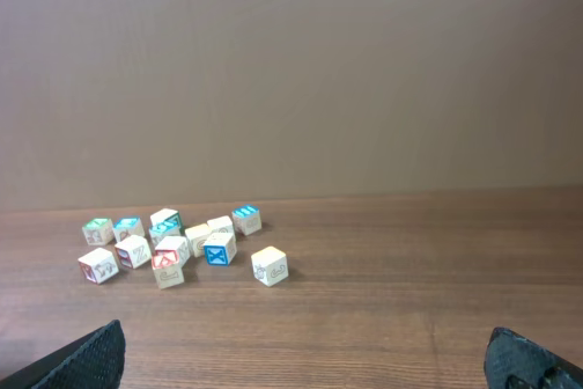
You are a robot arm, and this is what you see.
Input: If someone said the bird cube at <132, 248> is to the right of the pale cube at <220, 247> in this photo, would they be wrong?
(a) no
(b) yes
Output: (b)
Input: Which of the pale cube at <220, 247> or the bird cube at <132, 248> would a right-to-left scan of the image pass over second?
(a) the bird cube
(b) the pale cube
Output: (a)
